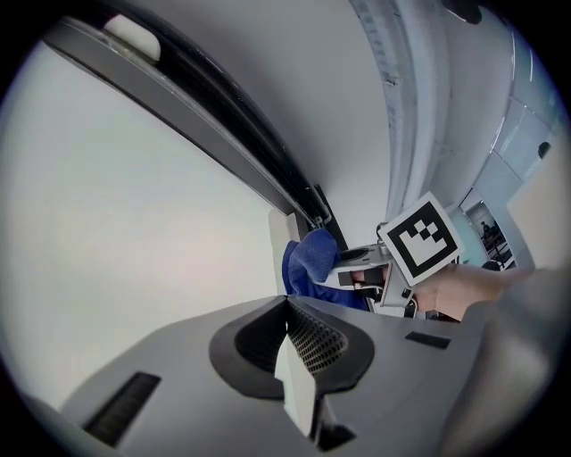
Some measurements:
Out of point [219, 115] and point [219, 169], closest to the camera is point [219, 115].
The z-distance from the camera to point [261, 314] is 0.074 meters.
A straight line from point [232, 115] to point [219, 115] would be 0.018 meters long.
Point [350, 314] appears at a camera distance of 0.070 meters.
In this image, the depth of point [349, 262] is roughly 0.158 meters.
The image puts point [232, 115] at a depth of 0.115 meters.
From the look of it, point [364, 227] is 0.713 meters from the camera.
